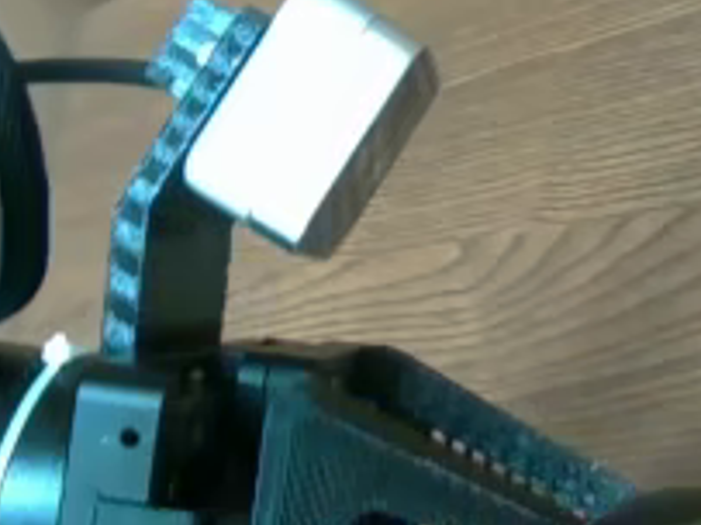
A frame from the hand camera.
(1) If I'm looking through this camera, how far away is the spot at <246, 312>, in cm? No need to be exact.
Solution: I'd estimate 68 centimeters.
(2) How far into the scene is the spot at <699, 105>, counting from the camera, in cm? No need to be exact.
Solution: Looks like 46 centimeters.
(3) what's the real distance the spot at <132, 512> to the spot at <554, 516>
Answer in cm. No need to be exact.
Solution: 6 centimeters or so.
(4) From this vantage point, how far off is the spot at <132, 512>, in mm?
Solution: Looks like 166 millimeters.
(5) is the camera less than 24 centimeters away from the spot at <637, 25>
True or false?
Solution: False.
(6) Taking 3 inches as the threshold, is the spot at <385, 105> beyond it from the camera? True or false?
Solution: True.
